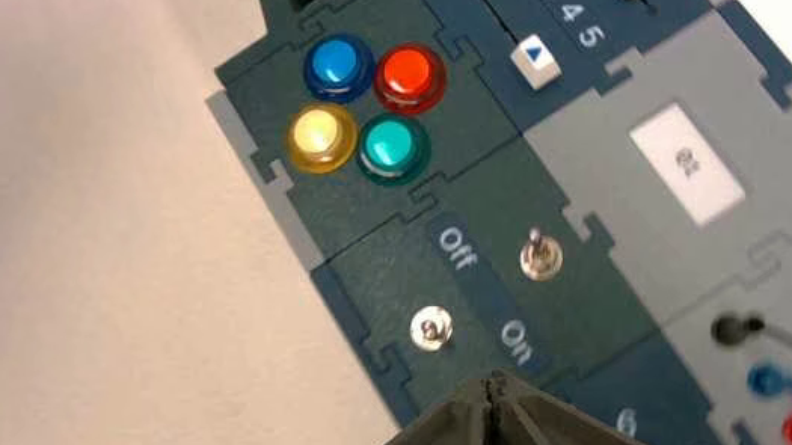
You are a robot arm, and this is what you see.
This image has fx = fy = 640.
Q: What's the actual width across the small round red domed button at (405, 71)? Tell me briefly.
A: About 3.2 cm, judging by the image.
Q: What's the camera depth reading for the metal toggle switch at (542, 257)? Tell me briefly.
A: Maybe 26.8 cm.
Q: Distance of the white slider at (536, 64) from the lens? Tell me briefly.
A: Maybe 26.8 cm.
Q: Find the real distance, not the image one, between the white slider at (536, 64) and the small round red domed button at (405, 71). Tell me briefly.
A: Roughly 5.8 cm.
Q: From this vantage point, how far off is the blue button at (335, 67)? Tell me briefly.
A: Somewhere near 28.7 cm.
